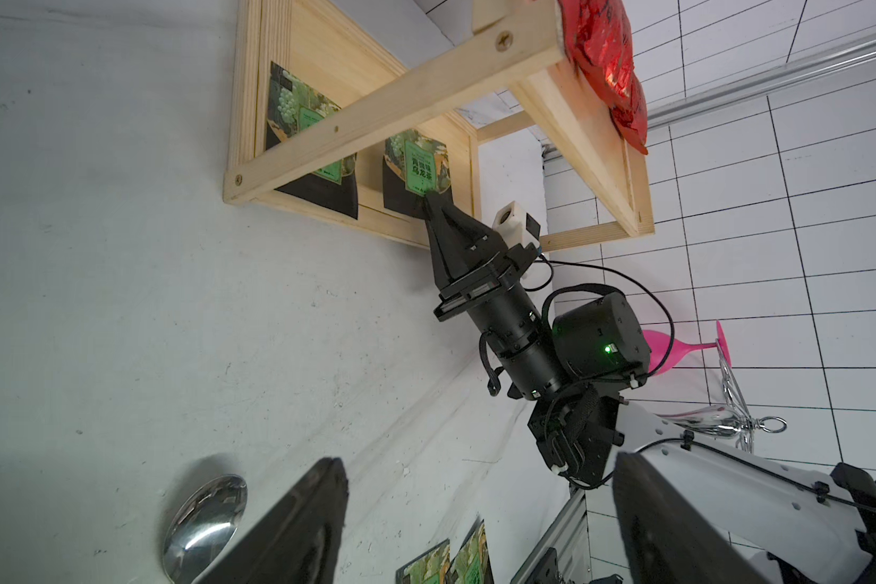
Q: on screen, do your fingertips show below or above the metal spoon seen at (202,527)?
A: above
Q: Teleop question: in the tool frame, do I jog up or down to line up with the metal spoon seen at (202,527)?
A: down
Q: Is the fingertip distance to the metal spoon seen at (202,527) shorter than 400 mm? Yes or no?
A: yes
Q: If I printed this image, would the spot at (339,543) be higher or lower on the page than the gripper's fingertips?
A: lower
